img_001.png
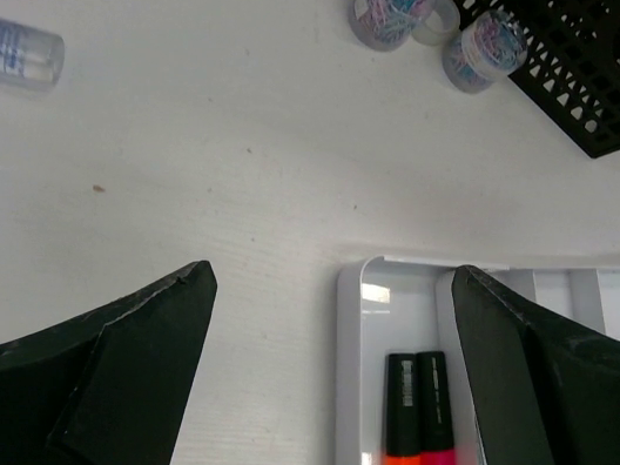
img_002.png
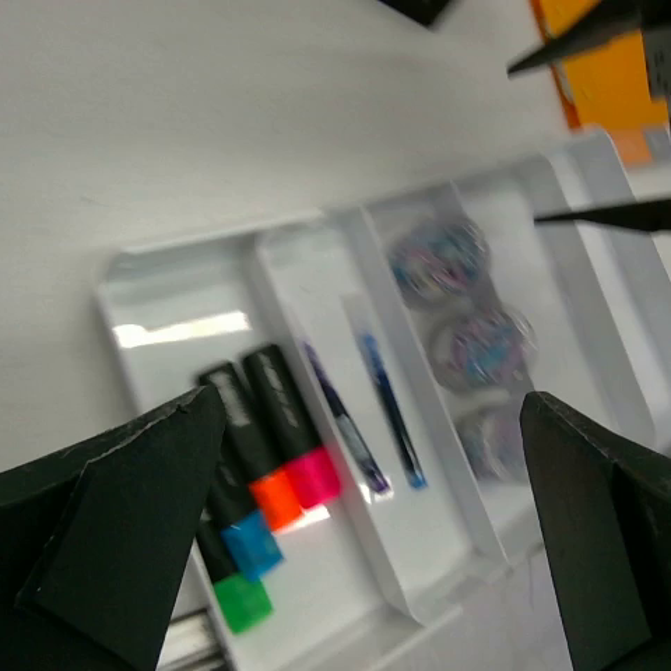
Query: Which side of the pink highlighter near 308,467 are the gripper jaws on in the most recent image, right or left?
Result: Right.
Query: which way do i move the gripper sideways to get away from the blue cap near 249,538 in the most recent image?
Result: Right.
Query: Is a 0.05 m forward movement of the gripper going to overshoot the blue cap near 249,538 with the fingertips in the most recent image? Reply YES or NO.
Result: YES.
